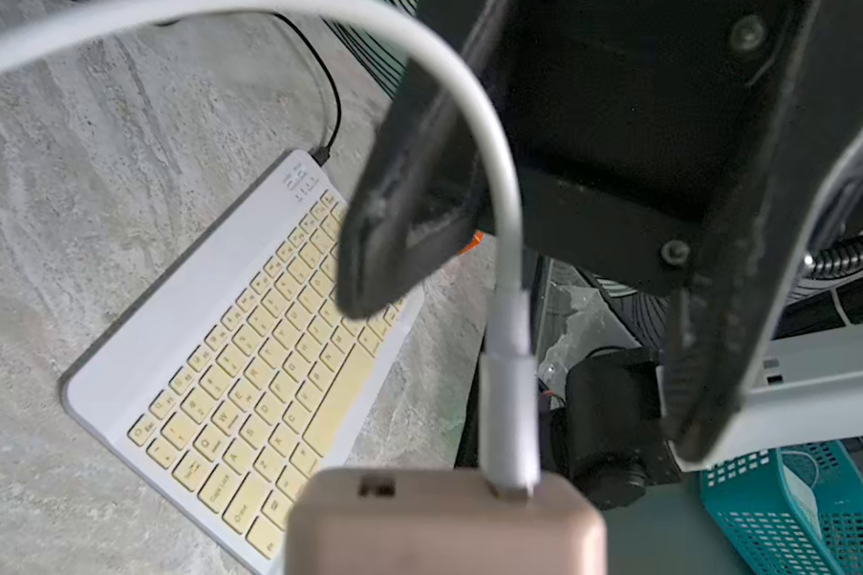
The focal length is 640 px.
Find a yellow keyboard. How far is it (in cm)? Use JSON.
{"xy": [247, 409], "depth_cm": 36.6}
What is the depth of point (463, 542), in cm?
8.1
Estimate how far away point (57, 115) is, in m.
0.356
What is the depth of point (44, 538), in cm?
27.9
